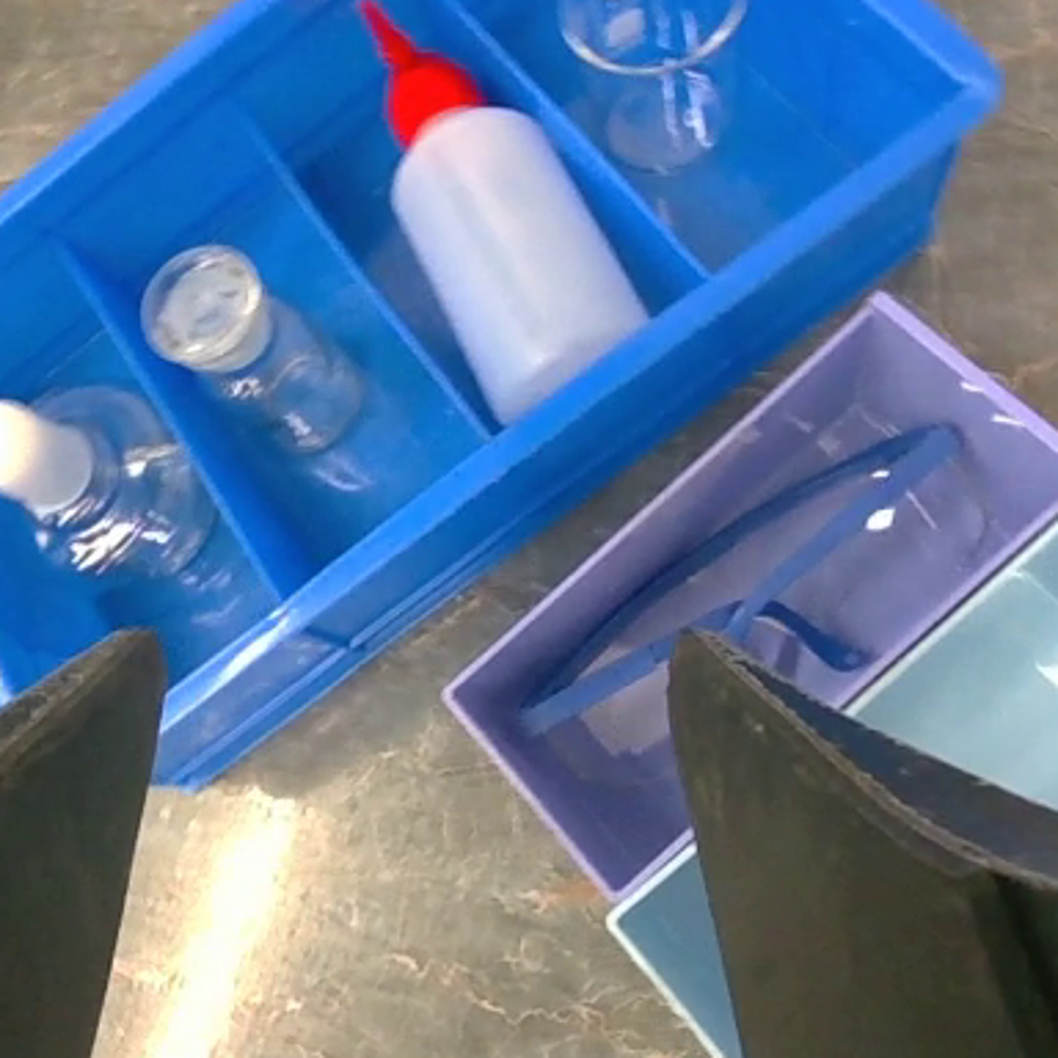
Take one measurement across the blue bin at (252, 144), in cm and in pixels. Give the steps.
Physical span: about 20.4 cm
Edge pixels: (218, 22), (576, 500)
Apparent span = sqrt((576 - 218)^2 + (500 - 22)^2) = 597 px
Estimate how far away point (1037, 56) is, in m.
0.376
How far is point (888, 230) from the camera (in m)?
0.340
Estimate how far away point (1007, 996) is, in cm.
6.5
